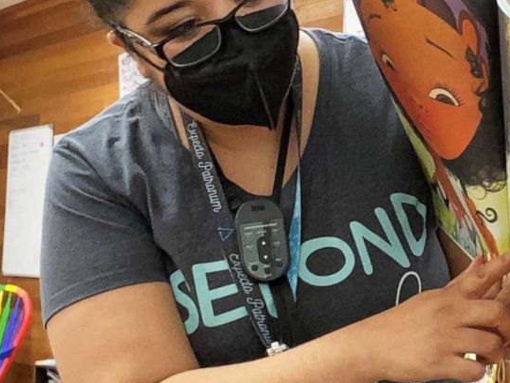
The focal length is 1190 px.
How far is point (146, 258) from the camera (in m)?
0.963
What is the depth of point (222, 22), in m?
0.969
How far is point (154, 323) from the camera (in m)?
0.928
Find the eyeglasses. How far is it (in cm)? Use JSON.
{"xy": [211, 30], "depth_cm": 96.5}
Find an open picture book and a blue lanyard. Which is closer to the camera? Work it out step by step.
Open picture book: at (503, 135), depth ≈ 80.3 cm
Blue lanyard: at (232, 239), depth ≈ 98.0 cm
Compare the depths: 80.3 < 98.0
Closer: open picture book
